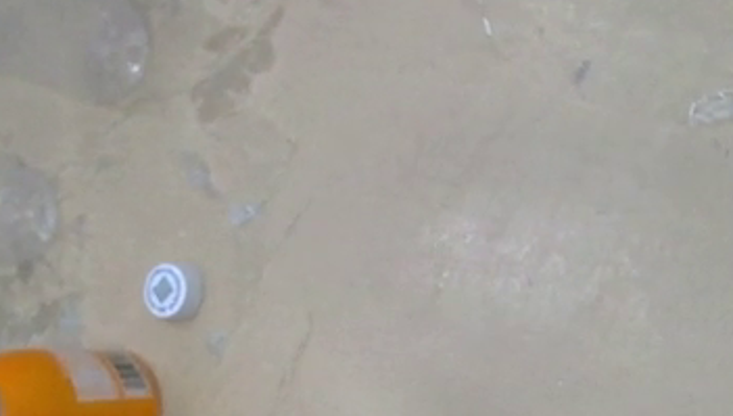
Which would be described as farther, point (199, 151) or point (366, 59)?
point (199, 151)

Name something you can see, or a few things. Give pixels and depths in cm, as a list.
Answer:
- orange bottle [38,412]: 43.6 cm

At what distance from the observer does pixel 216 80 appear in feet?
1.675

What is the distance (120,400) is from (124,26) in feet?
0.673

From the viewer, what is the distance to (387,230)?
44.1 centimetres

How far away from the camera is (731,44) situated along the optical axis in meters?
0.369

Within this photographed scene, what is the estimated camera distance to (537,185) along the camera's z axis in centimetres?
40.4

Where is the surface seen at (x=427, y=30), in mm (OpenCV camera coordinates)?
(30, -85, 446)

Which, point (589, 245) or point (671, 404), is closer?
point (671, 404)

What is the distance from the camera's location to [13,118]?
0.591 m

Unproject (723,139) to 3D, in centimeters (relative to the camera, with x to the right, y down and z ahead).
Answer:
(14.7, -2.9, 36.5)

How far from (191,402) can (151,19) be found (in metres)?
0.218

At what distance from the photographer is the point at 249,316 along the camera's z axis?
476 millimetres

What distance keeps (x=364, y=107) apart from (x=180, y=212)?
0.125 meters

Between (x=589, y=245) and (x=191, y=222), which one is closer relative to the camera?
(x=589, y=245)

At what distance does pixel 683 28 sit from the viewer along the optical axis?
38.0cm

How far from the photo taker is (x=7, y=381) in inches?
17.23

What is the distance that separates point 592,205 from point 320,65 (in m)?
0.164
